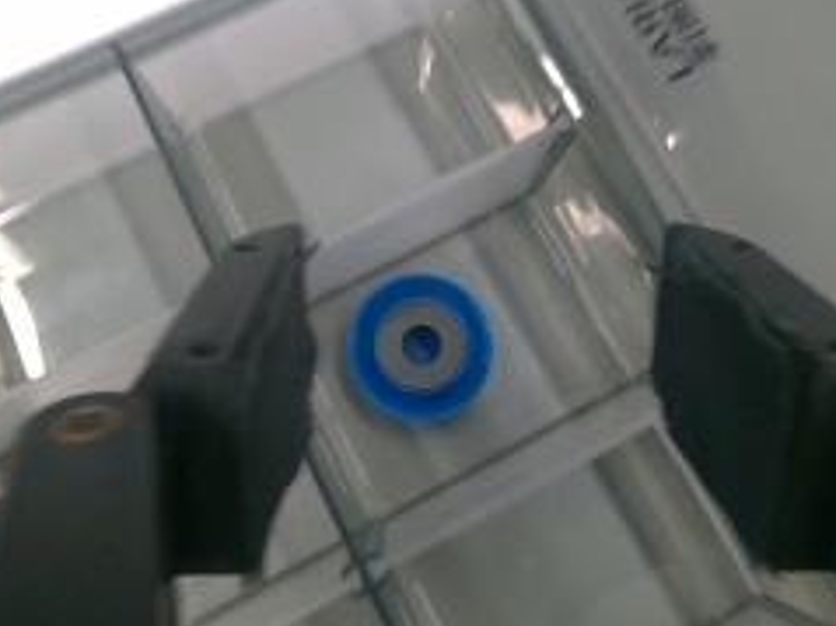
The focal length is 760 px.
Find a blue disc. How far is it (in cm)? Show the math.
Location: (418, 330)
Endpoints: (370, 297), (472, 398)
Span in pixels = √((472 − 370)² + (398 − 297)²) = 144 px
True span ≈ 2.9 cm
Depth = focal length × true span / span in pixels = 760 × 2.9 / 144 = 15.3 cm
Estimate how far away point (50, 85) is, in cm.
13.1
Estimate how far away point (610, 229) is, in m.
0.165
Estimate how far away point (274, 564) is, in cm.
15.1
